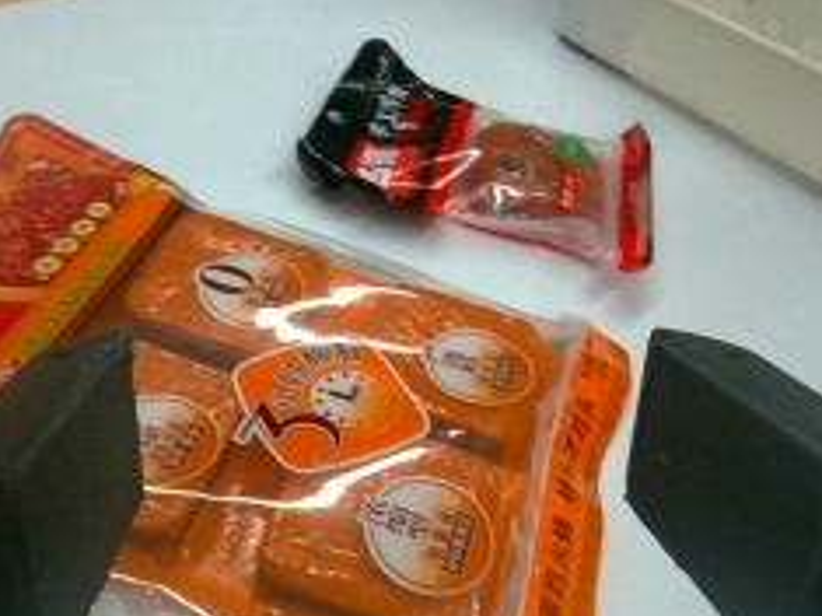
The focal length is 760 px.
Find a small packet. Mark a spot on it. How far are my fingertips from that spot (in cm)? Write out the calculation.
Where the fingertips would meet: at (376, 377), depth: about 10.8 cm
Small packet: at (536, 183), depth: about 32.0 cm
Forward = object depth - fingertip depth = 32.0 - 10.8 = 21.2 cm
Right of the fingertips: about 7.7 cm
Down from the fingertips: about -9.1 cm
Straight-line distance = sqrt(forward^2 + right^2 + down^2) = sqrt(21.2^2 + 7.7^2 + (-9.1)^2) = 24.3 cm
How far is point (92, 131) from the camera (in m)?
0.331
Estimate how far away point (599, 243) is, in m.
0.314
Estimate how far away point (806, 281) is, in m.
0.340
